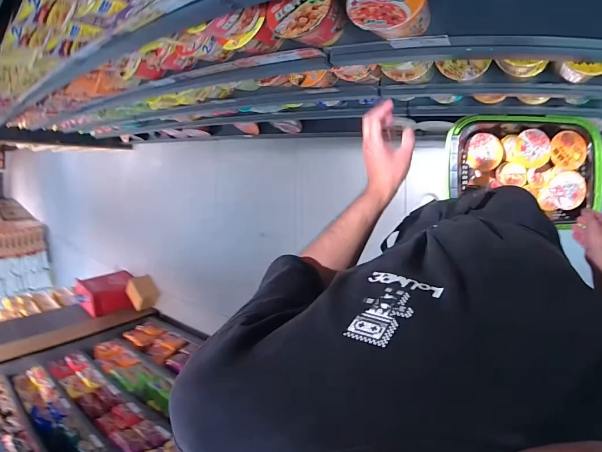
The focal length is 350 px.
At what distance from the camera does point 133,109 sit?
4.375 feet

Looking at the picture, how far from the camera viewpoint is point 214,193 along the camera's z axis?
220.6 centimetres

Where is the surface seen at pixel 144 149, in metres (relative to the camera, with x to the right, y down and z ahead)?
(-1.339, -0.558, 2.690)

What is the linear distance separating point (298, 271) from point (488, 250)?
0.235 m

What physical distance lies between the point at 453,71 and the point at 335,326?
65.9 centimetres

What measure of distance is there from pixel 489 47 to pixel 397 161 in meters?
0.253

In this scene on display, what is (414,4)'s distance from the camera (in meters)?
0.433

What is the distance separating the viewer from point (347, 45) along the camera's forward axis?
0.616 meters

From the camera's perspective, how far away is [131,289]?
2.633 m

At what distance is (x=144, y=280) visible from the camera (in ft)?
9.009

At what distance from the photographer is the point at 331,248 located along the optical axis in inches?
21.45

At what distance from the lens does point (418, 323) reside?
253mm

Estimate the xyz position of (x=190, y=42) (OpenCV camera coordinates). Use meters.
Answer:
(-0.266, -0.373, 0.672)

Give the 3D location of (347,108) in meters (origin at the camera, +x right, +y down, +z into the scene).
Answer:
(0.162, -0.434, 1.253)

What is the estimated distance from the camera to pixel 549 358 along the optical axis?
0.197 metres
